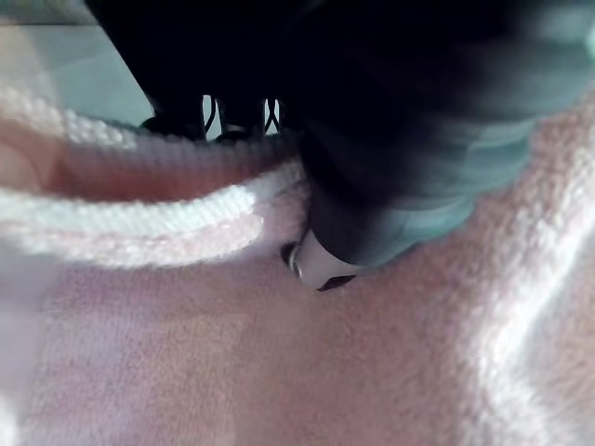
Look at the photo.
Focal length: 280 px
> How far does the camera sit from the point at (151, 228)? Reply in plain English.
0.105 m.
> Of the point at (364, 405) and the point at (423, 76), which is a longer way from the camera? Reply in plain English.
It would be the point at (364, 405).
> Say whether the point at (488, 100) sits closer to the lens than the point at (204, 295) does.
yes
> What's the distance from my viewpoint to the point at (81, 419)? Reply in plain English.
About 0.121 m from the camera.
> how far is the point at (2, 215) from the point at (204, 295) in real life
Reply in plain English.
roughly 0.073 m
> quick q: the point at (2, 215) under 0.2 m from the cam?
yes
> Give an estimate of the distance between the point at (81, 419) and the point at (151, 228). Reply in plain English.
Best guess: 0.094 m.
